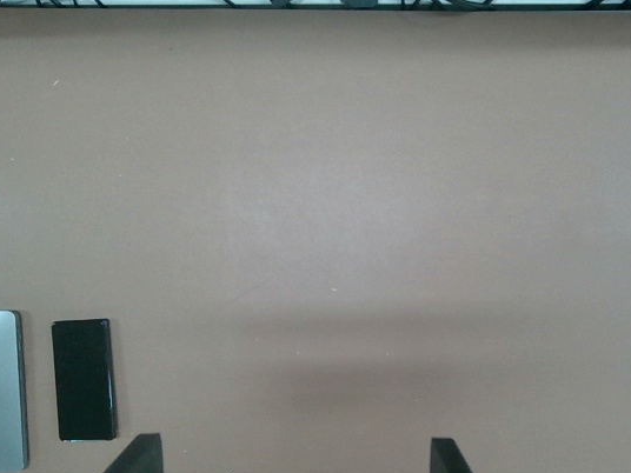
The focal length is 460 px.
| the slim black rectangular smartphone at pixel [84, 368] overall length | 15.4 cm |
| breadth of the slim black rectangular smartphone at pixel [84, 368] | 7.4 cm |
